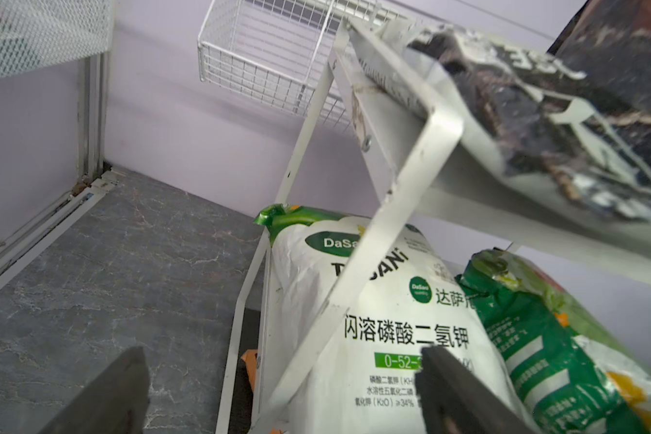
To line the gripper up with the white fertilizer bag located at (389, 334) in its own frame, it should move 7.4 centimeters right and 10.0 centimeters down.
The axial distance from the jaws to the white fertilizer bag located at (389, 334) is 9.1 centimeters.
